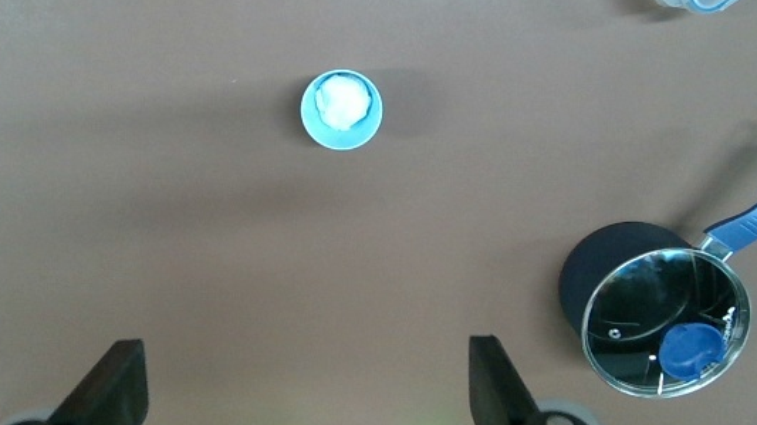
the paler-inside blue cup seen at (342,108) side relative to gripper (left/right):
Right
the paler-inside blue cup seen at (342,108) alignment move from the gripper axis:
12 mm right, then 49 mm up
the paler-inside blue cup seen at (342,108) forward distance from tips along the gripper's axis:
412 mm
